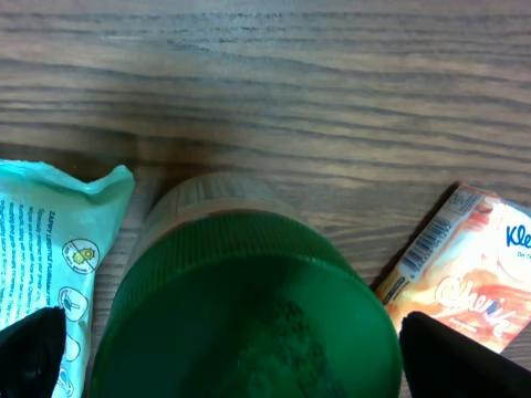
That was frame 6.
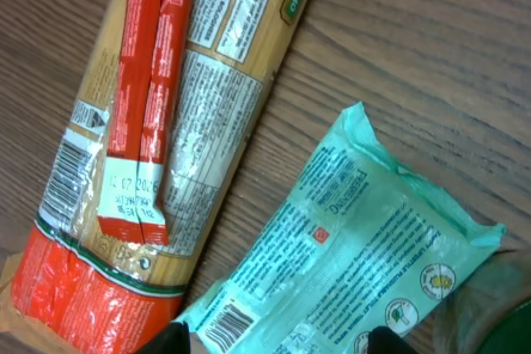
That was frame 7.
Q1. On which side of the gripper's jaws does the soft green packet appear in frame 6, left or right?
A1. left

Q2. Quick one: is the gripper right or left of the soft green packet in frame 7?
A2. left

